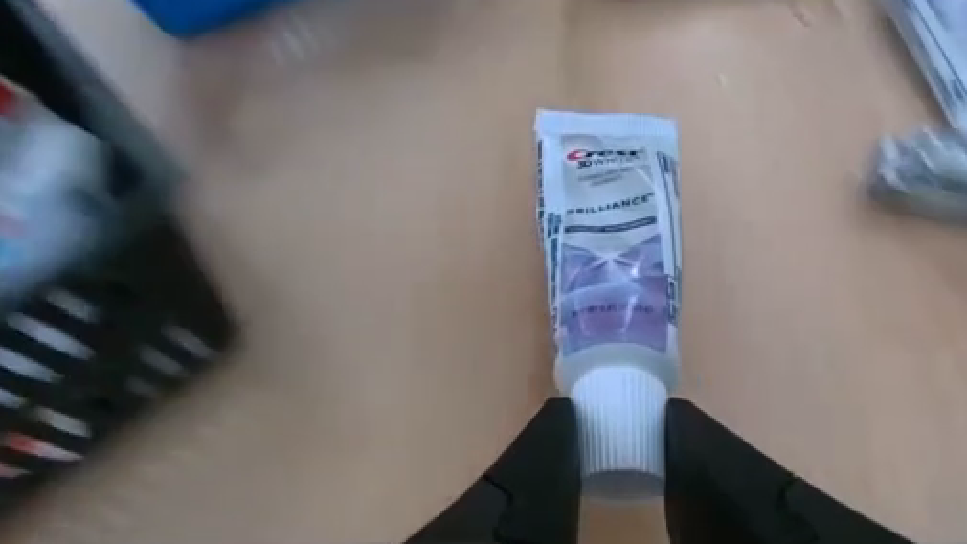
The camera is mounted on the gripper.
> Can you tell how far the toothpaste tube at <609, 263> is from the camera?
about 116mm
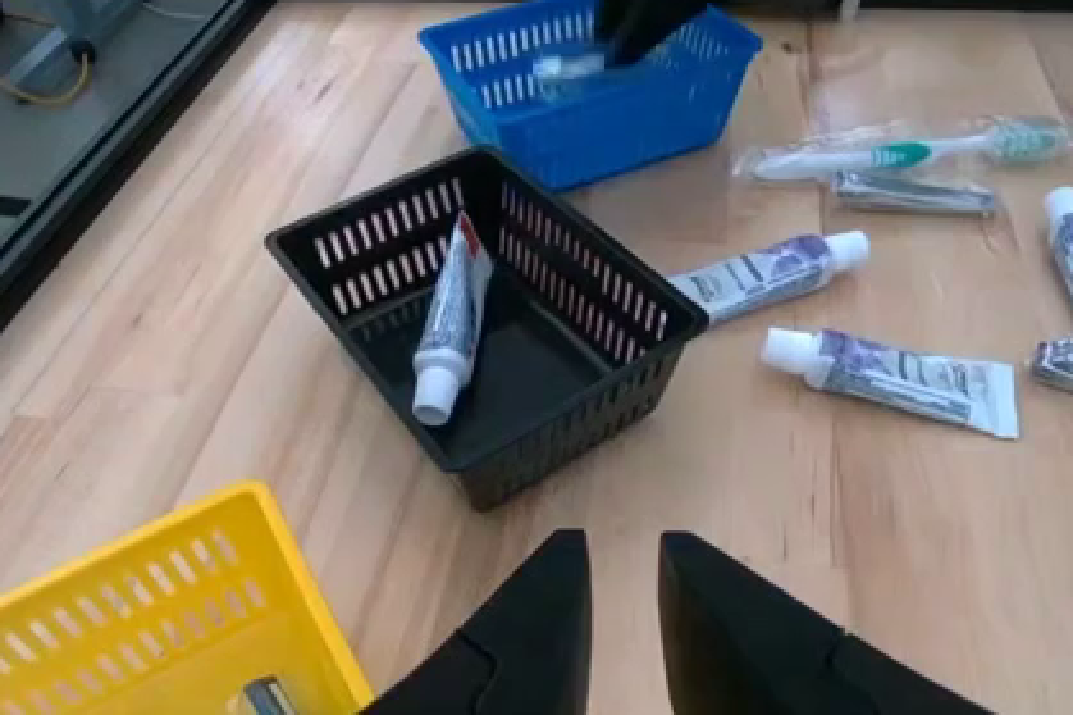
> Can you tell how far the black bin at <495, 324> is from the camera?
about 376mm
